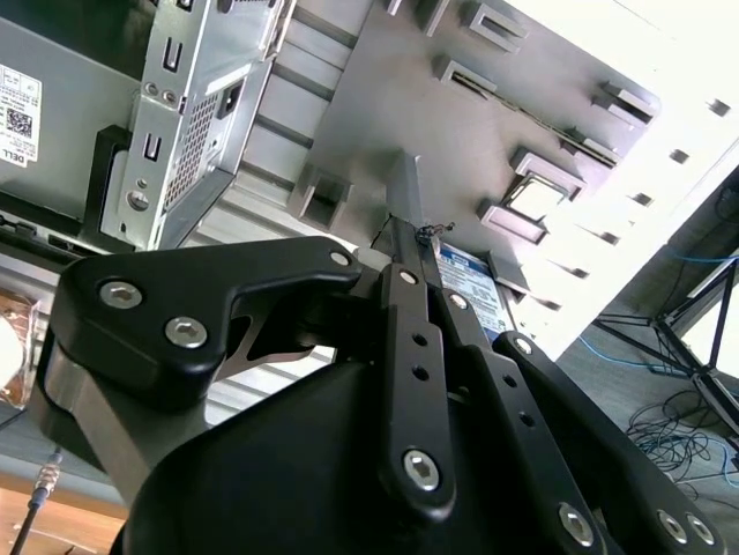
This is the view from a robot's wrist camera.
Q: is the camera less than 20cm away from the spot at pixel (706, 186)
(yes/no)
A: No
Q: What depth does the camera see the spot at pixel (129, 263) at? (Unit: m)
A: 0.081m or so.
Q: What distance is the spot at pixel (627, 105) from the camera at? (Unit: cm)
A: Roughly 30.4cm.
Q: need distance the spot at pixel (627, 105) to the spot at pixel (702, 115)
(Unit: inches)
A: 3.1in
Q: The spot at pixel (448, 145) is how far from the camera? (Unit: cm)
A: Its depth is about 34.5cm.
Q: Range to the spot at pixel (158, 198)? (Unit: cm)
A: Maybe 19.5cm.
